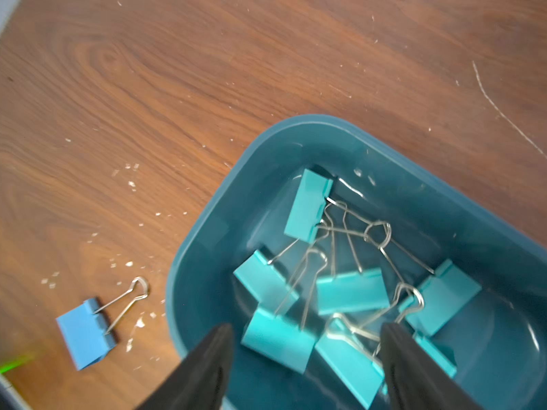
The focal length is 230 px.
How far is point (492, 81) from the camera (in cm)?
18.9
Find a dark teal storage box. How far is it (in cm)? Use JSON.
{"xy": [529, 339], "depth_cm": 15.8}
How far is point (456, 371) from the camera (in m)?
0.152
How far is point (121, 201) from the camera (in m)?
0.239
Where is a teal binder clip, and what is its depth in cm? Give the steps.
Position in the image: (315, 187)
Edge pixels: (298, 238), (319, 175)
Size in pixels = sqrt((319 - 298)**2 + (238 - 175)**2) = 66 px
Actual size ~ 5.0 cm
Distance = focal length * actual size / size in pixels = 230 * 5.0 / 66 = 17.4 cm
